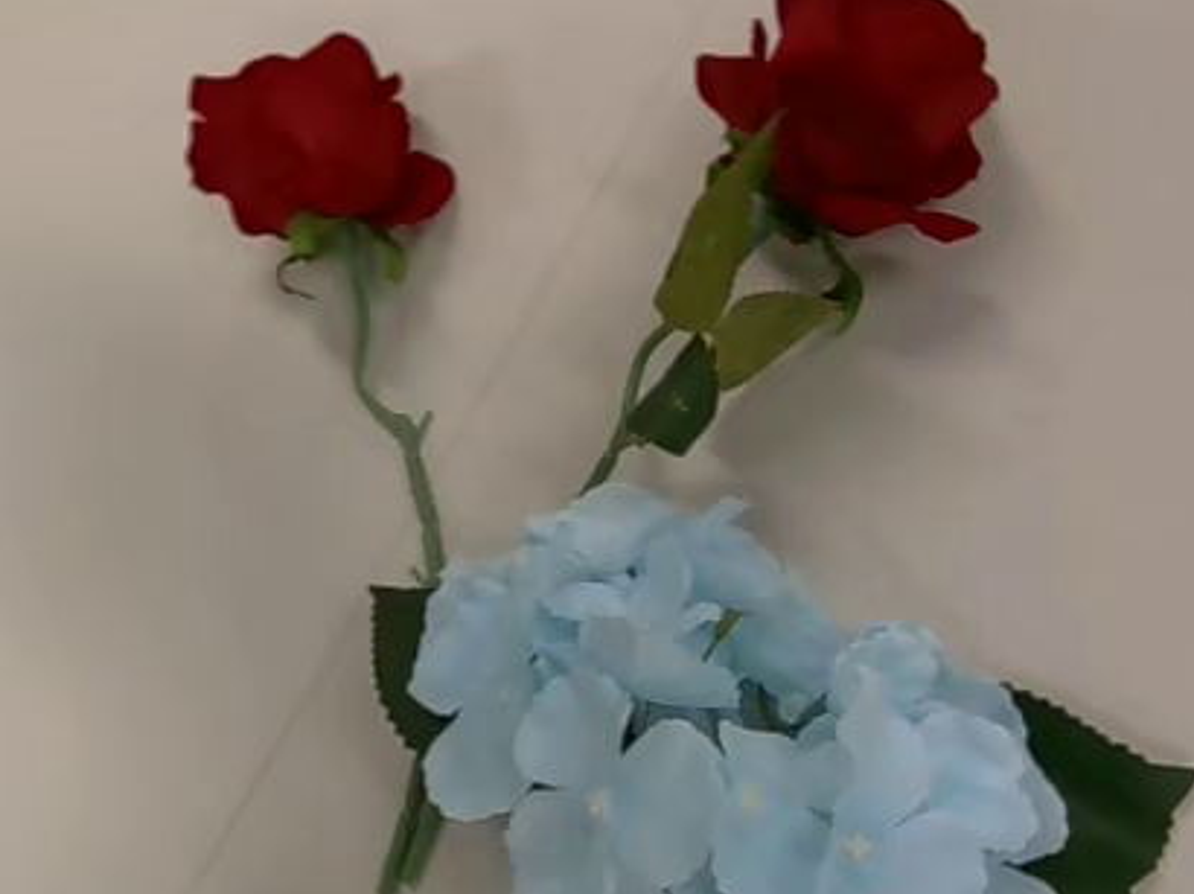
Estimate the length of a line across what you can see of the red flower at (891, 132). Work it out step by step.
Physical size ~ 8.9 cm
Edge pixels: (779, 8), (978, 228)
Size in pixels = sqrt((978 - 779)**2 + (228 - 8)**2) = 297 px
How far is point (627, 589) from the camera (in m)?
0.275
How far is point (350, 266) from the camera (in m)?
0.440
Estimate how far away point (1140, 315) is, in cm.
31.0
